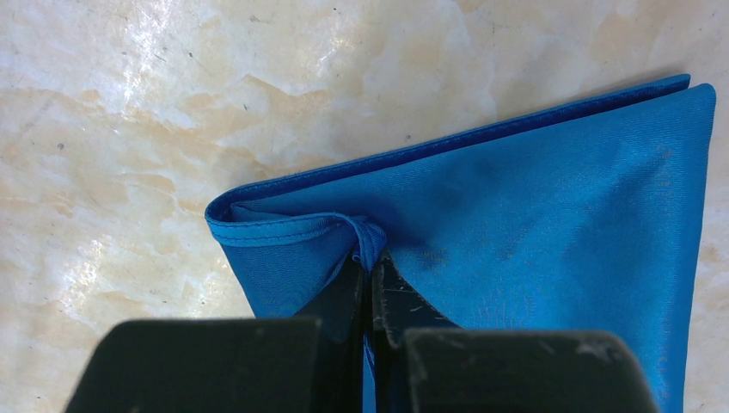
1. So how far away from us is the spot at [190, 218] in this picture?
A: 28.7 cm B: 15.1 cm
B: 15.1 cm
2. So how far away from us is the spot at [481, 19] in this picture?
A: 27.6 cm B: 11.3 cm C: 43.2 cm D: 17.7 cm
B: 11.3 cm
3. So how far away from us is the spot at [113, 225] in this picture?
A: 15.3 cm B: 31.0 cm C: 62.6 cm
A: 15.3 cm
